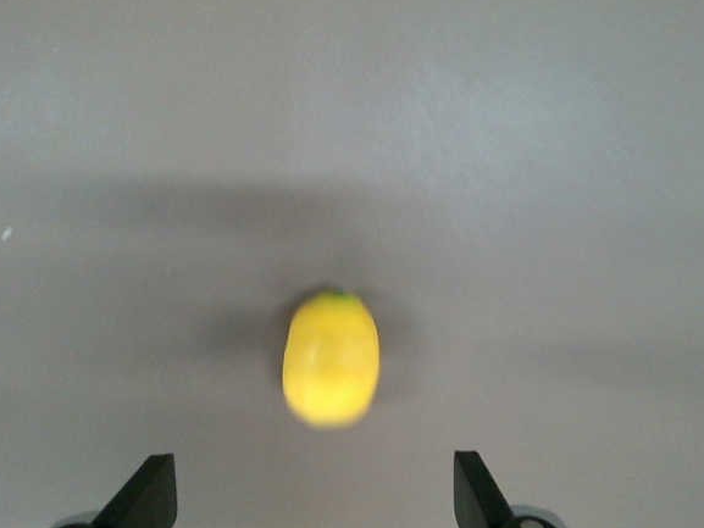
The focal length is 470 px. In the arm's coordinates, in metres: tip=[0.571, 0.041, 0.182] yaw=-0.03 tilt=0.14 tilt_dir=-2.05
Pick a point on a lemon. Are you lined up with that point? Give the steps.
Lemon: pixel (332, 360)
Going straight down, the gripper lands at: (337, 343)
Error right in the image: about -0.003 m
Error up in the image: about -0.010 m
Image right, in the arm's axes = (cos(yaw), sin(yaw)) = (cos(-0.03), sin(-0.03)) = (1.000, -0.030)
Image up, in the arm's axes = (-sin(yaw), cos(yaw)) = (0.030, 1.000)
Move = error right * image right + error up * image up = -0.003 * (1.000, -0.030) + (-0.010) * (0.030, 1.000) = (-0.003, -0.010) m
New position = tip + move = (0.571, 0.041) + (-0.003, -0.010) = (0.568, 0.031) m
Distance to move = sqrt((-0.003)^2 + (-0.010)^2) = 0.010 m
Lined up (within 0.02 m)? 0.010 < 0.02, so yes
